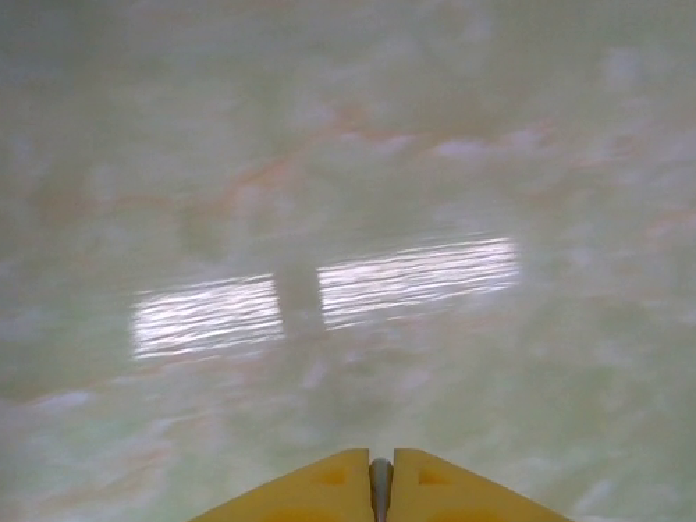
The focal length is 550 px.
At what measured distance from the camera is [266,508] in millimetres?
71

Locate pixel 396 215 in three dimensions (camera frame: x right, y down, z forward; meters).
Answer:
(0.016, -0.015, 0.179)

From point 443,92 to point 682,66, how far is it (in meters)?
0.085

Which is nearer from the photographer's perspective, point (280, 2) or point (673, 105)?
point (280, 2)

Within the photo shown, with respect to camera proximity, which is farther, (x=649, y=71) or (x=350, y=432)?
(x=350, y=432)

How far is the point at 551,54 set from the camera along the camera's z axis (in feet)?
0.550

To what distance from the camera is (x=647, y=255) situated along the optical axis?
20.8 centimetres

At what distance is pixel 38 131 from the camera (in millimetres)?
149

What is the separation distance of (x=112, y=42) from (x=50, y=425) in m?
0.125

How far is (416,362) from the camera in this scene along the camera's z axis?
0.206 metres

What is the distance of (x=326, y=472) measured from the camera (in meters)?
0.081

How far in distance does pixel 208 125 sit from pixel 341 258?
58mm

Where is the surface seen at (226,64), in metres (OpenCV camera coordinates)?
(-0.033, -0.053, 0.151)

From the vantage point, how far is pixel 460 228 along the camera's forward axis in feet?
0.611

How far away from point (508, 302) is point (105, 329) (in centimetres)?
14.0

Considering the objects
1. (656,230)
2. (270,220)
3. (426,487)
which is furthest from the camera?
(656,230)

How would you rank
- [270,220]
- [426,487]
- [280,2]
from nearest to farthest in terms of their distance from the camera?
[426,487], [280,2], [270,220]

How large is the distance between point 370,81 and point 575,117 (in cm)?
7.1

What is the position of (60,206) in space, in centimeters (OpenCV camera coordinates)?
(-8.1, -1.5, 15.8)

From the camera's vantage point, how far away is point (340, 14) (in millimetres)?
151

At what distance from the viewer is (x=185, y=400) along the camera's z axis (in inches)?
7.58

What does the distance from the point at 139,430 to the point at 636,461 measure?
0.751ft

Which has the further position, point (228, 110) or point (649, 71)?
point (649, 71)
